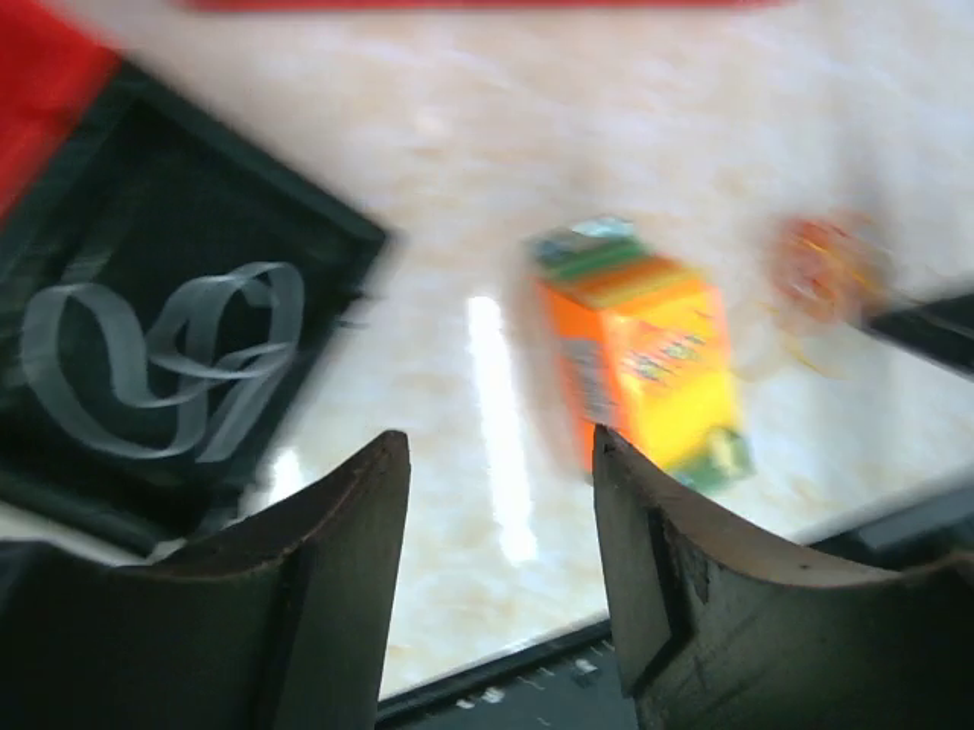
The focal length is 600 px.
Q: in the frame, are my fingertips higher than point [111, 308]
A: No.
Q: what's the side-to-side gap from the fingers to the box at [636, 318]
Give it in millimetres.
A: 71mm right.
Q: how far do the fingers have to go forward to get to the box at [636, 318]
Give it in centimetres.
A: 14cm.
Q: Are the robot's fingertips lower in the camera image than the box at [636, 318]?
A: Yes.
